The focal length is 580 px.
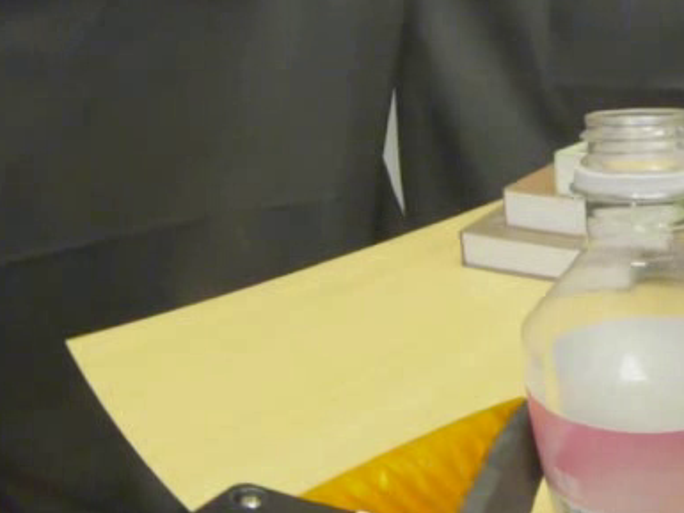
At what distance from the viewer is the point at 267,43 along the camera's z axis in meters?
0.898

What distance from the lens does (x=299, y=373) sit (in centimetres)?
45.3

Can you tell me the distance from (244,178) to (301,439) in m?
0.661

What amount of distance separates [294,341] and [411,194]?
2.563 ft

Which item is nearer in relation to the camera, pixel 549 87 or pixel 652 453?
pixel 652 453

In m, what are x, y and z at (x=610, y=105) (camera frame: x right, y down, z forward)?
(0.431, -0.279, 0.813)

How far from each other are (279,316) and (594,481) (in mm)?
442

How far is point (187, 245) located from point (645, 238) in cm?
90.7

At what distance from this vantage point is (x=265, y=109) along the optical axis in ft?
3.076

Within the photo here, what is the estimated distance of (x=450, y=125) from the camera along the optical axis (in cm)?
107.5

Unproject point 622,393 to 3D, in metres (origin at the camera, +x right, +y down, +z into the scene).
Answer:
(0.053, 0.034, 0.105)

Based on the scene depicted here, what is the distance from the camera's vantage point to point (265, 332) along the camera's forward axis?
0.521 metres

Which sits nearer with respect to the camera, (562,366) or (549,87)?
(562,366)

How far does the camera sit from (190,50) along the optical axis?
83.6 cm

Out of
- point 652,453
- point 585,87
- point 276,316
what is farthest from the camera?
point 585,87

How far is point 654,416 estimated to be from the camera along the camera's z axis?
0.331 ft

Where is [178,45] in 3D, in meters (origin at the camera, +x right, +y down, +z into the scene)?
(-0.286, -0.325, 0.821)

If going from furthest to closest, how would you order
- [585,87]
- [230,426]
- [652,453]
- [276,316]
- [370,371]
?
1. [585,87]
2. [276,316]
3. [370,371]
4. [230,426]
5. [652,453]

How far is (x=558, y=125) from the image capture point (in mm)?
922

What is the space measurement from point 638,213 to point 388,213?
3.519ft

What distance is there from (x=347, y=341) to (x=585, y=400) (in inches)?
15.13

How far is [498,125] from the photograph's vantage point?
1003 mm

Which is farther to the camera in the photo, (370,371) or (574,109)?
(574,109)
